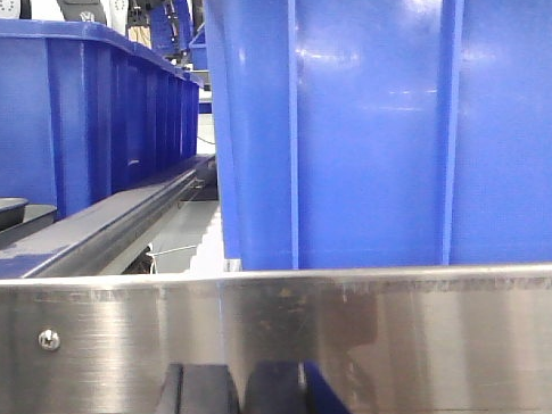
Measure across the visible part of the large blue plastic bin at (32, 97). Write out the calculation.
Physical size ≈ 14.4 cm
Endpoints: (29, 198), (35, 22)
Apparent size = √((35 - 29)² + (198 - 22)²) = 176 px
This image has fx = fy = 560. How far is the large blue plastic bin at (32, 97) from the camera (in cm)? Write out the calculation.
Depth = focal length × physical size / apparent size = 560 × 14.4 / 176 = 45.8 cm
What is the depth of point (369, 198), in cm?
24.6
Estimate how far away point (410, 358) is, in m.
0.235
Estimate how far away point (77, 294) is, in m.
0.236
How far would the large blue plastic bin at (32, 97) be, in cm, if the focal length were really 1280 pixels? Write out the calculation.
Depth = focal length × physical size / apparent size = 1280 × 14.4 / 176 = 104.7 cm
